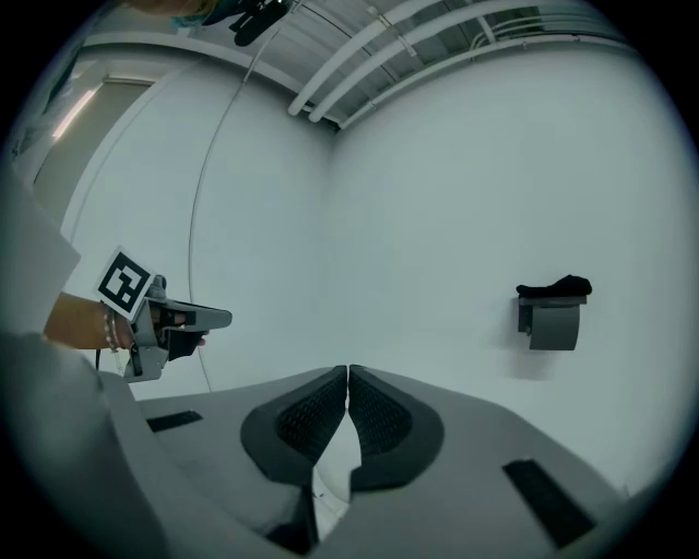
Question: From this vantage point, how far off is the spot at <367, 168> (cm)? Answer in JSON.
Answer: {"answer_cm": 94.7}

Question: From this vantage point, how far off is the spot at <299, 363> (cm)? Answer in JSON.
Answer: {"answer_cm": 97.1}

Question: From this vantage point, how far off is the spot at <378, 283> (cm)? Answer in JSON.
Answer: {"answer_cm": 76.4}

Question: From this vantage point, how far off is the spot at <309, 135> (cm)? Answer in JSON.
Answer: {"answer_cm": 114.2}

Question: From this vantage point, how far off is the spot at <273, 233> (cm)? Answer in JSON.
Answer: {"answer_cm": 92.1}

